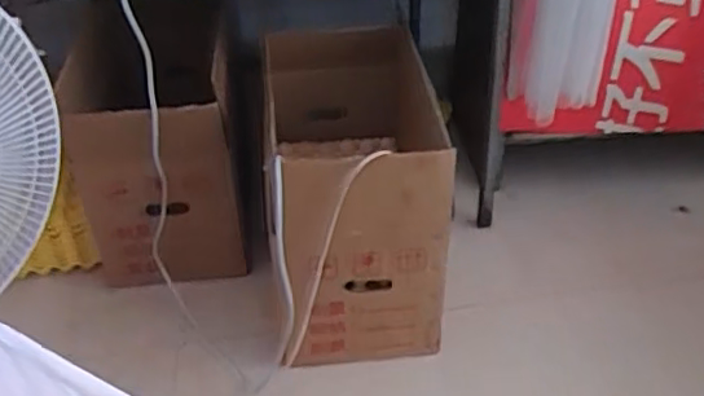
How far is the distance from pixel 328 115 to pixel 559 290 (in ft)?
2.214

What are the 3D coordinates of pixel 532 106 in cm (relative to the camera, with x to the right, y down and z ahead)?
(39.1, -19.7, 161.1)

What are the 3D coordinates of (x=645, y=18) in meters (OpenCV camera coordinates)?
(0.628, -0.384, 1.595)

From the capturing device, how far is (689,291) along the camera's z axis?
1.631 metres

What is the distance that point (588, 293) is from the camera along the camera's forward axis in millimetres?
1633

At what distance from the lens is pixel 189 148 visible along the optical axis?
1.522 m

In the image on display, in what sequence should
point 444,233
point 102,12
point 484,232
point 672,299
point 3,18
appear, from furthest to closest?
point 484,232 → point 672,299 → point 102,12 → point 444,233 → point 3,18

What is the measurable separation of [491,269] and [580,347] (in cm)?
26.2

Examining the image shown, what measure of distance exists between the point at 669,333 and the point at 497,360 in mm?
383

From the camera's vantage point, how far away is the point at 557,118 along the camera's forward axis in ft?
5.121

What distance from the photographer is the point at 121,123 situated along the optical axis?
138.3cm

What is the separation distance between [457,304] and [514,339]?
158mm

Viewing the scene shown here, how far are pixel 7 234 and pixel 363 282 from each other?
716mm

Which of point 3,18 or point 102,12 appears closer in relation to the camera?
point 3,18

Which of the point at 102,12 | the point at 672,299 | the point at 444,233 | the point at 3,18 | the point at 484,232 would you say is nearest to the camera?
the point at 3,18

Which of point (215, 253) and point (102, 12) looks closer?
point (102, 12)

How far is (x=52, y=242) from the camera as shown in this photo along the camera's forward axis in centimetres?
166.0

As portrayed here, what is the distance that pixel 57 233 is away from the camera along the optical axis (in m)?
1.648

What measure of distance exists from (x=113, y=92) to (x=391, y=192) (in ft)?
1.836

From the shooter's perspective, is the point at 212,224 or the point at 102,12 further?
the point at 212,224

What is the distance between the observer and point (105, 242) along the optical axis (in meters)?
1.642

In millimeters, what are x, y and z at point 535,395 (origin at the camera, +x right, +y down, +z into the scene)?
(418, 450, 1699)

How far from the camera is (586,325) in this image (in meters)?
1.657
